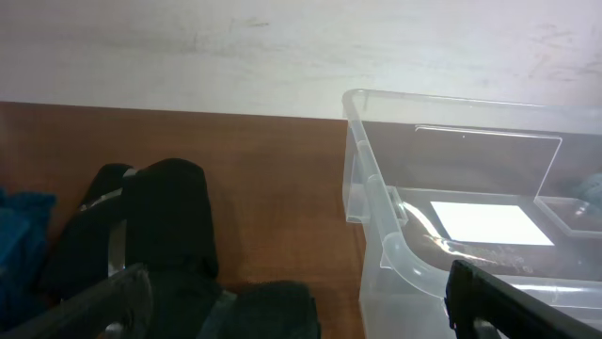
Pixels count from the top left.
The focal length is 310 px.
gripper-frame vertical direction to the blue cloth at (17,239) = down
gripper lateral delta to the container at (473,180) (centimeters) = right 24.1
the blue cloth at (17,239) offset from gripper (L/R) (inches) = left 8.6
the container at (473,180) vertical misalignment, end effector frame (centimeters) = down 12.8
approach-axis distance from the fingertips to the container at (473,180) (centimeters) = 30.7
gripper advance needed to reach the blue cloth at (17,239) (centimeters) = 11.3
